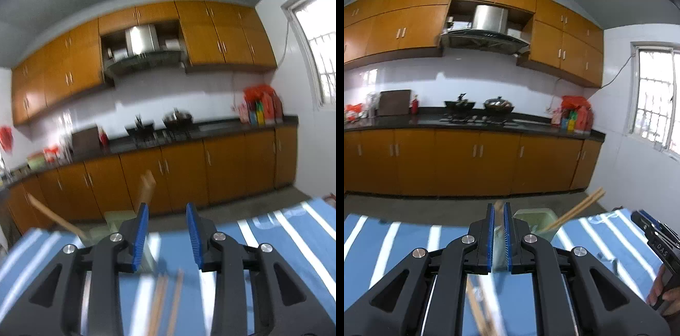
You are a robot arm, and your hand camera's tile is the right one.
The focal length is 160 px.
> Checking: how far is the spot at pixel [371, 178] from my camera right now? Roughly is fine.
roughly 4 ft
> I'm trying to figure out if the spot at pixel [477, 162] or the pale green perforated utensil basket @ [535, 220] is closer to the camera. Which?
the pale green perforated utensil basket @ [535, 220]
> What's the distance from my viewpoint to the spot at pixel [565, 119]? Roughly is fine.
roughly 6 ft
